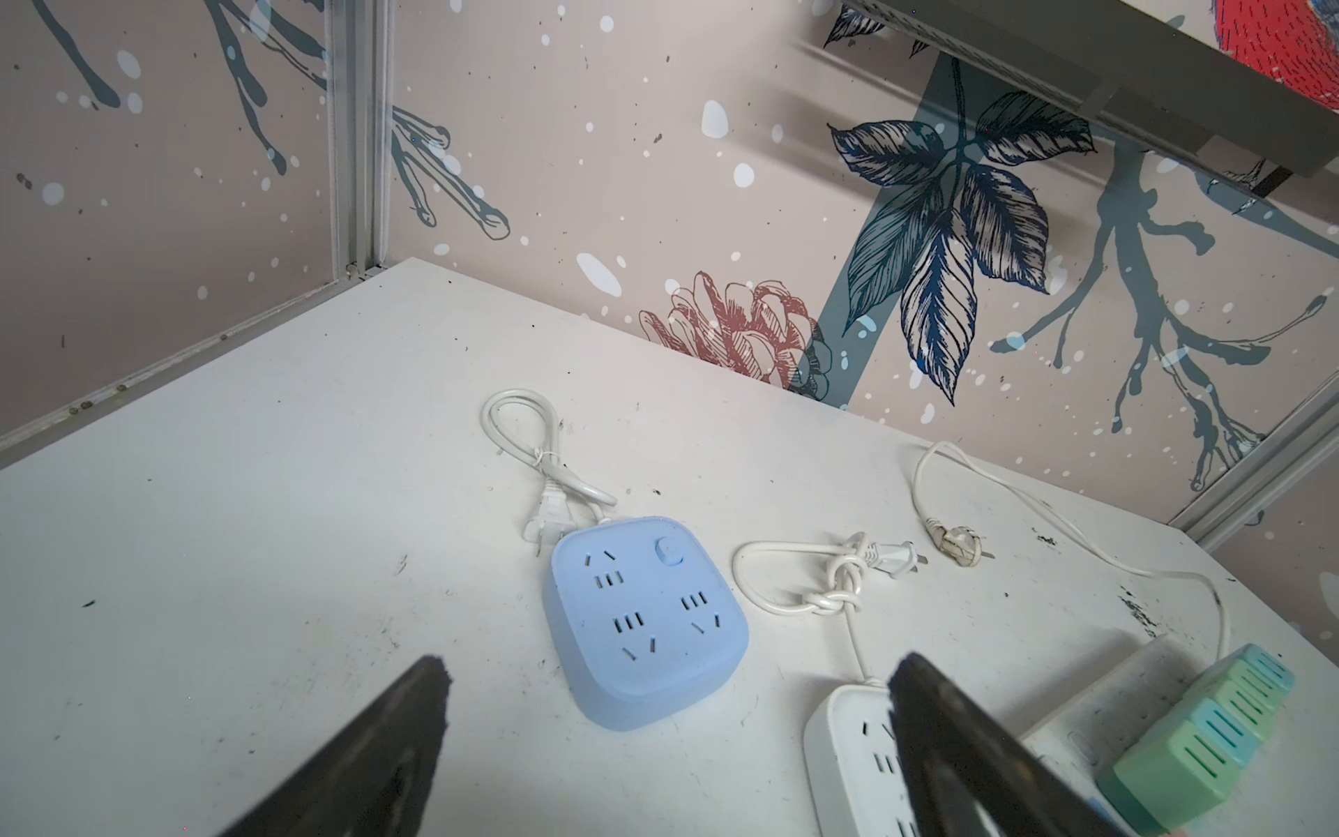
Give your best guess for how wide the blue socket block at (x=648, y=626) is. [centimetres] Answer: 9.9 centimetres
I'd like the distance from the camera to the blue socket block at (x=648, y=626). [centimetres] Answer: 24.0 centimetres
